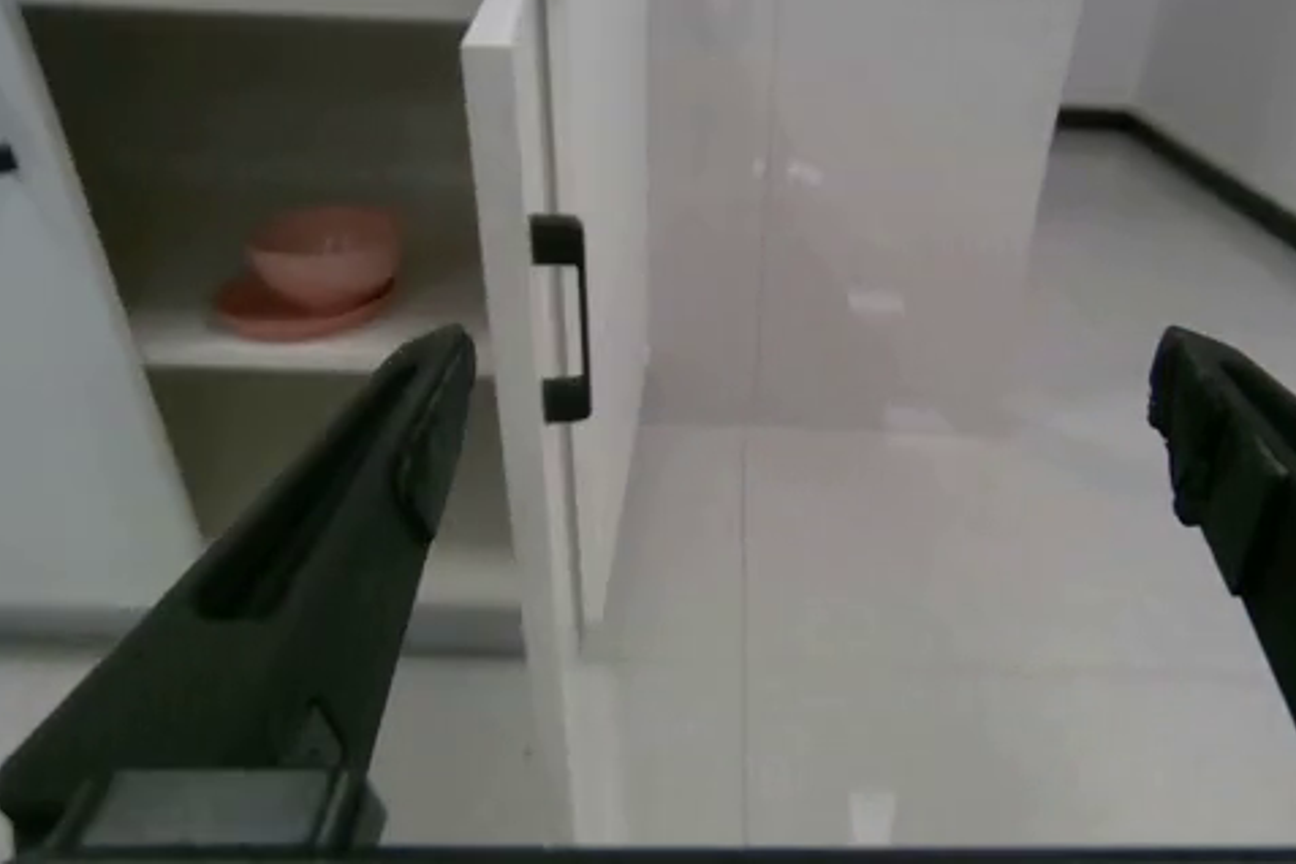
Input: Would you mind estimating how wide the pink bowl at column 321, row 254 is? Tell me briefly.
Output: Just about 5.1 inches.
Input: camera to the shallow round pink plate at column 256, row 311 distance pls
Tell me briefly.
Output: Approximately 32.6 inches.
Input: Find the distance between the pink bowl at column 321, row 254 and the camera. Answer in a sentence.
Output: I'd say 34.8 inches.
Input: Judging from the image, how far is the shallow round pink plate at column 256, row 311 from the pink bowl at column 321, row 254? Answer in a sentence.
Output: I'd say 3.5 inches.
